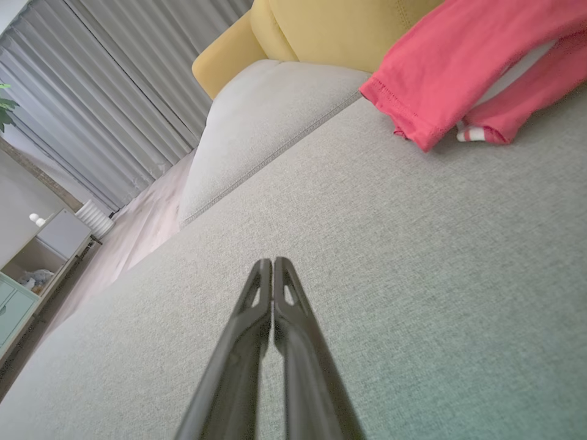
Between the point at column 363, row 313 and the point at column 32, row 420, the one that comes first in depth is the point at column 363, row 313.
Relative to the camera, the point at column 140, row 48 sits at a depth of 312.2 centimetres.
The camera is separated from the point at column 181, row 266 by 33.9 centimetres.
In camera coordinates, the point at column 274, row 44 has a depth of 171.4 centimetres.
The point at column 342, row 320 lies at roughly 17.7 centimetres from the camera.
In camera coordinates, the point at column 1, row 203 has a depth of 245.2 centimetres.
